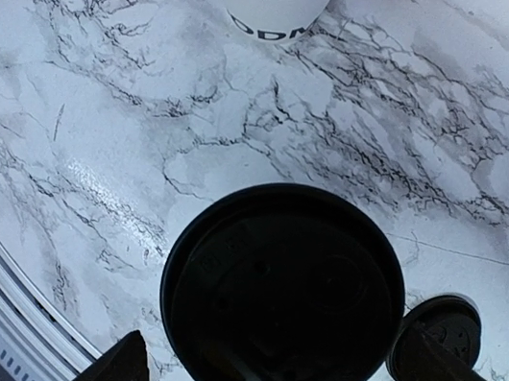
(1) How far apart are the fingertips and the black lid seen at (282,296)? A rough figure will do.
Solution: 18 mm.
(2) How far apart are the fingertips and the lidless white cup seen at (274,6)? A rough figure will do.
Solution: 147 mm.
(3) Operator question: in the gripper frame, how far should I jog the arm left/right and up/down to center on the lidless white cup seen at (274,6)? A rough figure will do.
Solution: 1 mm to the right, 102 mm up.
